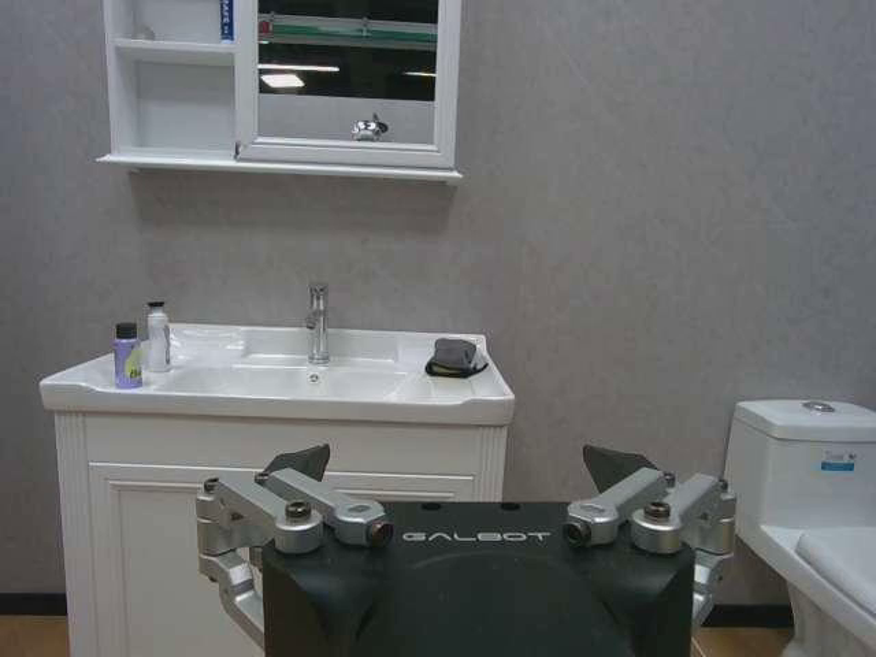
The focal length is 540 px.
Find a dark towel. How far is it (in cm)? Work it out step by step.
Position in the image: (455, 357)
Opposite edges: (430, 357), (486, 357)
Size in the image = 486 - 430 = 56 px
Actual size: about 12.8 cm
Depth = focal length * actual size / size in the image = 540 * 12.8 / 56 = 123.4 cm
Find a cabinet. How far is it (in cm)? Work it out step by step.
Position in the image: (171, 103)
Opposite edges: (108, 90), (457, 90)
Size in the image = 457 - 108 = 349 px
Actual size: about 74.8 cm
Depth = focal length * actual size / size in the image = 540 * 74.8 / 349 = 115.7 cm
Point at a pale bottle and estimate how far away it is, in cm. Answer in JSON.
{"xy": [160, 341], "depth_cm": 110.1}
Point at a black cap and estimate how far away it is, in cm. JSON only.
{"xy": [126, 331], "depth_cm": 96.9}
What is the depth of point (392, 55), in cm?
115.6
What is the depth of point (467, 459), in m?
0.908
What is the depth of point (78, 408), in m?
0.876
